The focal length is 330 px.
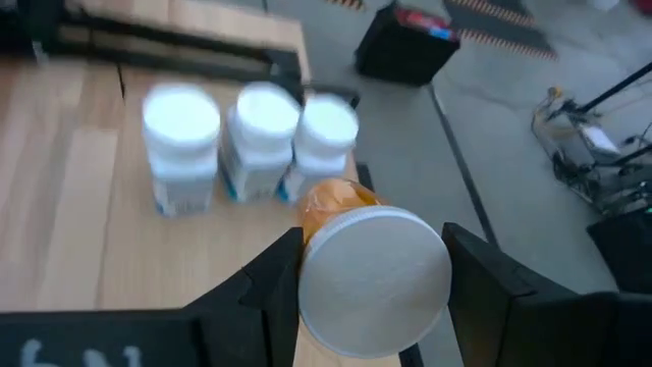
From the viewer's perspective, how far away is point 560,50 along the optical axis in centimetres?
331.2

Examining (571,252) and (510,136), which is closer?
(571,252)

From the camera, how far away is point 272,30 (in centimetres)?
59.8

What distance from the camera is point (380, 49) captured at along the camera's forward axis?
1.765 meters

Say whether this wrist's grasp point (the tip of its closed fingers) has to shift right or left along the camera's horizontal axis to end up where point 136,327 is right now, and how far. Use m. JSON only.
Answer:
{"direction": "left", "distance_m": 0.032}

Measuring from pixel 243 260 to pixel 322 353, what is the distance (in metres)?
0.085

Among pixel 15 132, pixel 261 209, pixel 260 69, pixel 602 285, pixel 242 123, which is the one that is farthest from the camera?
pixel 602 285

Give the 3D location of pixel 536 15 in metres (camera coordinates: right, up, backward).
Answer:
(2.208, 1.827, -3.495)

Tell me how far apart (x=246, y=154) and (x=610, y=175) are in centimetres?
302.4

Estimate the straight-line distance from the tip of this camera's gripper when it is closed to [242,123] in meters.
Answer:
0.121

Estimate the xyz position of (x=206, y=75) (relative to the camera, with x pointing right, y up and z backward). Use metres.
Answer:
(-0.182, 0.163, -0.483)

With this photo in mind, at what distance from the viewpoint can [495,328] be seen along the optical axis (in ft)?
0.212

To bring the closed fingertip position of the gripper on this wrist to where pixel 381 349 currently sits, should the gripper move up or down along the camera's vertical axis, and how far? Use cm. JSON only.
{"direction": "down", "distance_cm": 2.7}

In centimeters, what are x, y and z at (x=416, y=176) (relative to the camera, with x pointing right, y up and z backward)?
(44.7, 5.1, -171.3)

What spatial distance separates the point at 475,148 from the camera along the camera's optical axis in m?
1.984

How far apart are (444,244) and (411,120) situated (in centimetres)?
192.8

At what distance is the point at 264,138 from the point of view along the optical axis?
7.88 inches

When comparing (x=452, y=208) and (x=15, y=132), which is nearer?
(x=15, y=132)

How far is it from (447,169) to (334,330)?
1872 mm

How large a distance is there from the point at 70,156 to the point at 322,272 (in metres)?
0.400

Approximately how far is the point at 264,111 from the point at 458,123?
2047 millimetres

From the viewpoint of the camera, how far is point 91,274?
319 millimetres

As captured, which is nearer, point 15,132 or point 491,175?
point 15,132

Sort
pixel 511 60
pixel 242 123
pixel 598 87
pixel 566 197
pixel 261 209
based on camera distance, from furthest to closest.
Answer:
pixel 598 87
pixel 511 60
pixel 566 197
pixel 261 209
pixel 242 123

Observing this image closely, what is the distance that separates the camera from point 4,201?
319 millimetres

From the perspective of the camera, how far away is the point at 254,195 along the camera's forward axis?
256 millimetres

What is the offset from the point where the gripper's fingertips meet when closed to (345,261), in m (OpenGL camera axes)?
(-0.006, -0.001, 0.025)
